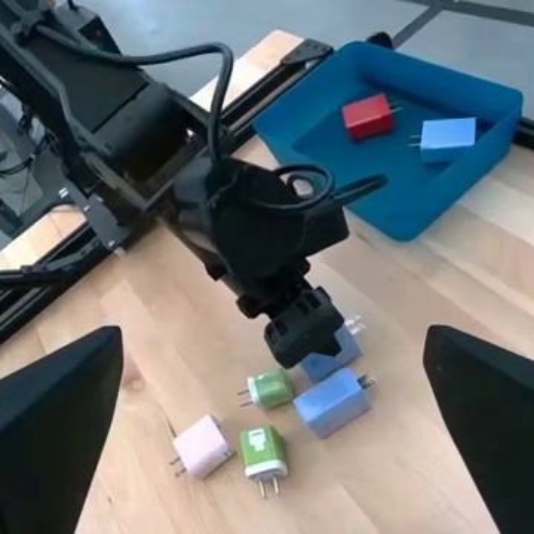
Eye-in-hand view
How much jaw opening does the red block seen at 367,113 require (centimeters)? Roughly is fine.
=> 6 centimeters wide.
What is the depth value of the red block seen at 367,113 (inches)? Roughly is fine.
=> 24 inches, roughly.
